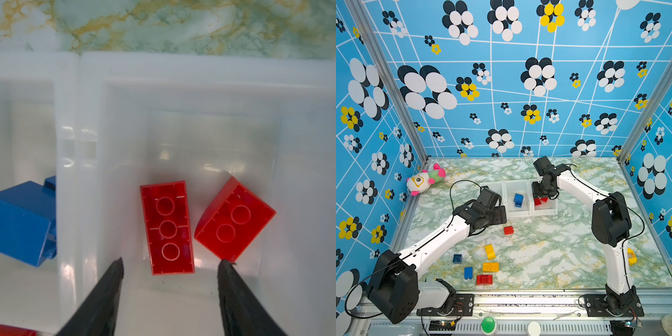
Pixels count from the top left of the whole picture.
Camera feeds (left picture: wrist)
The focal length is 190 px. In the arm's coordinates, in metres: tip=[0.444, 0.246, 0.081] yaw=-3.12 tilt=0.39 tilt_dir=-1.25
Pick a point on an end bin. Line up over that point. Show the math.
End bin: pixel (321, 174)
Going straight down, the gripper lands at: (172, 234)
Offset right in the picture ≈ 0.075 m
Offset up in the picture ≈ 0.045 m
Picture right, in the arm's axes = (cos(yaw), sin(yaw)) = (cos(-3.12), sin(-3.12)) = (-1.000, -0.022)
Picture up, in the arm's axes = (-sin(yaw), cos(yaw)) = (0.022, -1.000)
Move = offset right × picture right + offset up × picture up = 0.075 × (-1.000, -0.022) + 0.045 × (0.022, -1.000) = (-0.074, -0.047) m
Goal = tip + move = (0.444, 0.246) + (-0.074, -0.047) = (0.370, 0.199) m
Length of the move = √((-0.074)² + (-0.047)²) = 0.088 m
Already lined up (within 0.02 m)? 0.088 ≥ 0.02, so no
